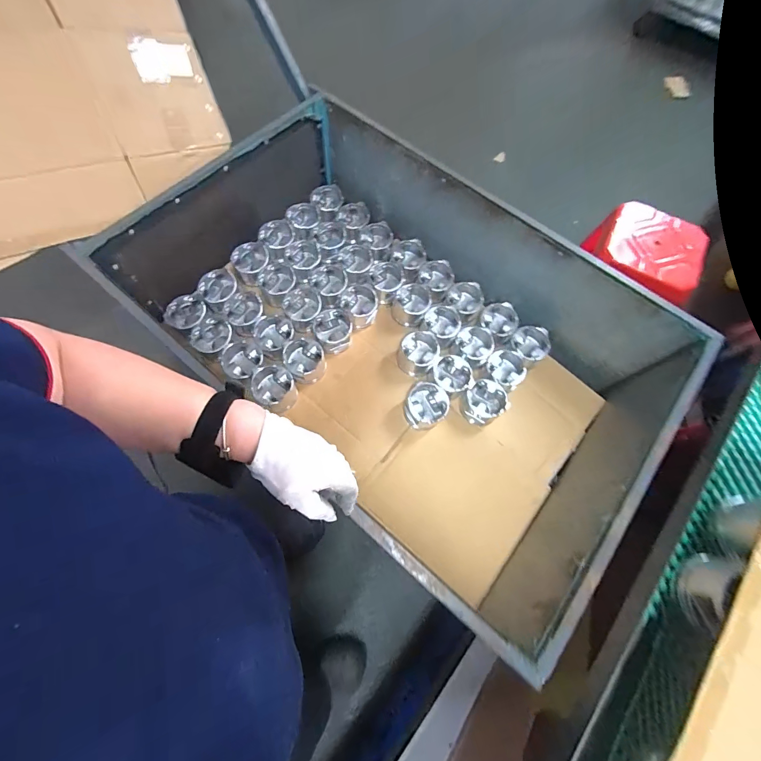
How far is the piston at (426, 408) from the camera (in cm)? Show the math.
Edges: (426, 381), (426, 429)
Physical size ≈ 12.2 cm
Apparent size = 429 - 381 = 48 px
Focal length ≈ 360 px
Distance from the camera = focal length · physical size / apparent size = 360 · 12.2 / 48 = 91.5 cm
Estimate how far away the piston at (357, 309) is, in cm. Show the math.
Edges: (348, 286), (372, 323)
Physical size ≈ 12.1 cm
Apparent size = √((372 - 348)² + (323 - 286)²) = 44 px
Distance from the camera = focal length · physical size / apparent size = 360 · 12.1 / 44 = 99.0 cm
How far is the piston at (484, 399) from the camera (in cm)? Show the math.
Edges: (466, 420), (501, 386)
Physical size ≈ 12.9 cm
Apparent size = √((501 - 466)² + (420 - 386)²) = 49 px
Distance from the camera = focal length · physical size / apparent size = 360 · 12.9 / 49 = 94.8 cm
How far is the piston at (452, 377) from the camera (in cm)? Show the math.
Edges: (437, 362), (469, 386)
Physical size ≈ 10.6 cm
Apparent size = √((469 - 437)² + (386 - 362)²) = 40 px
Distance from the camera = focal length · physical size / apparent size = 360 · 10.6 / 40 = 95.4 cm
